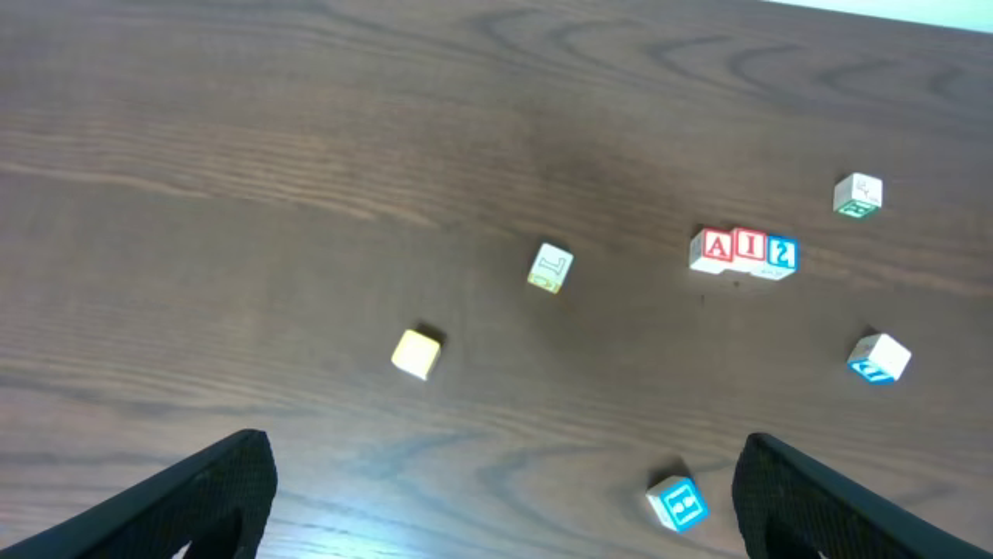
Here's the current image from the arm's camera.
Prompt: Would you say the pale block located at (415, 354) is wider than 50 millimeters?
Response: No

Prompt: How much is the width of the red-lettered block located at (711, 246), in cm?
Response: 3.7 centimeters

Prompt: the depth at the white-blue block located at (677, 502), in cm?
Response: 39.2 centimeters

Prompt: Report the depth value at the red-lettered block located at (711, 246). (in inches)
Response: 18.2 inches

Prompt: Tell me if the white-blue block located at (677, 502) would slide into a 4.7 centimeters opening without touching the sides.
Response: Yes

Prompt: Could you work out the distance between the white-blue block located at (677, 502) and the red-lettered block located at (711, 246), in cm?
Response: 22.3 centimeters

